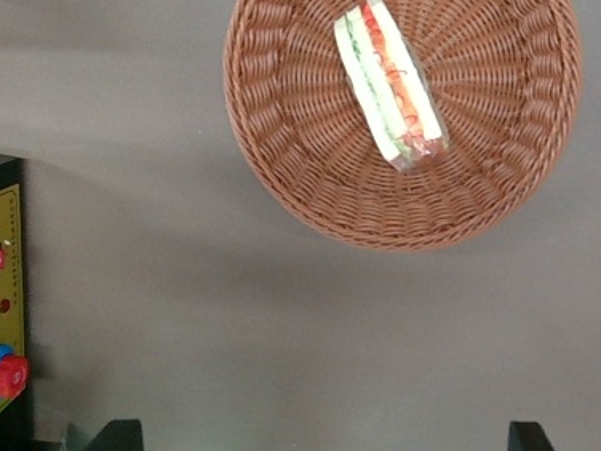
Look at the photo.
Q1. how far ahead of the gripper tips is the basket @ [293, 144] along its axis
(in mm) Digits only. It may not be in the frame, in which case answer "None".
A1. 422

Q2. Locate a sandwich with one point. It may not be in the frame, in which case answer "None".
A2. [390, 82]

